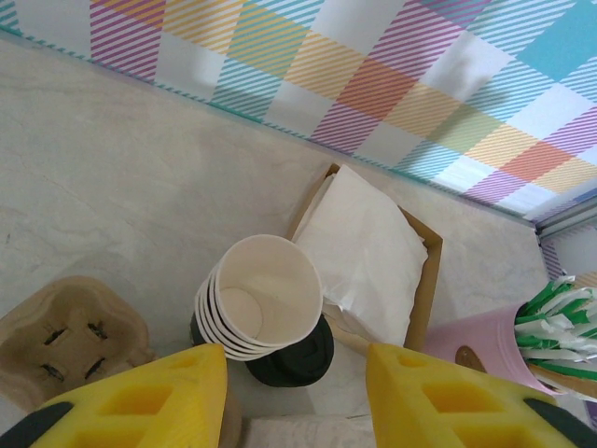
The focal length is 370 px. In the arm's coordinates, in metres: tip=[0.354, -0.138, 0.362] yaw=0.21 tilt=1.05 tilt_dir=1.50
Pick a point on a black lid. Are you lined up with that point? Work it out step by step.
Black lid: at (299, 364)
Spot straight below the gripper: (142, 419)
Error right in the picture ≈ 0.137 m
Error up in the picture ≈ 0.051 m
Picture right, in the arm's axes = (cos(yaw), sin(yaw)) = (cos(0.21), sin(0.21)) = (0.978, 0.208)
Picture up, in the arm's axes = (-sin(yaw), cos(yaw)) = (-0.208, 0.978)
Move = error right × picture right + error up × picture up = 0.137 × (0.978, 0.208) + 0.051 × (-0.208, 0.978) = (0.123, 0.078) m
Goal = tip + move = (0.354, -0.138) + (0.123, 0.078) = (0.477, -0.060) m
Length of the move = √(0.123² + 0.078²) = 0.146 m
Lined up (within 0.02 m)? 0.146 ≥ 0.02, so no
